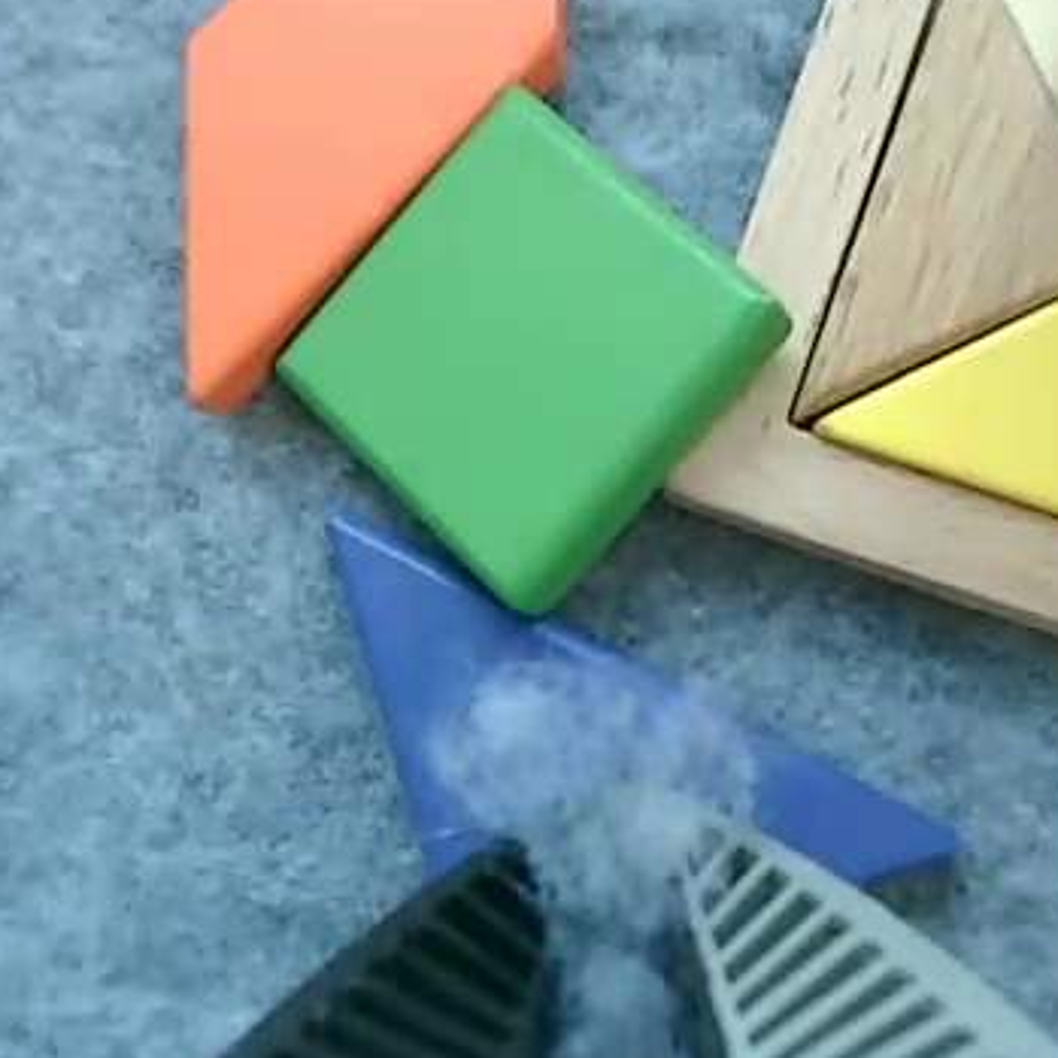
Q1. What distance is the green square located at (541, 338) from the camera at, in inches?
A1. 4.7 in.

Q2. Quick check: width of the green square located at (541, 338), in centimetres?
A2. 3.4 cm.

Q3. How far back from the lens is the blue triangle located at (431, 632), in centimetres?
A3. 12.4 cm.

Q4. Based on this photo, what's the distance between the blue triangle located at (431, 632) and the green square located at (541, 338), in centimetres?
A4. 2.8 cm.

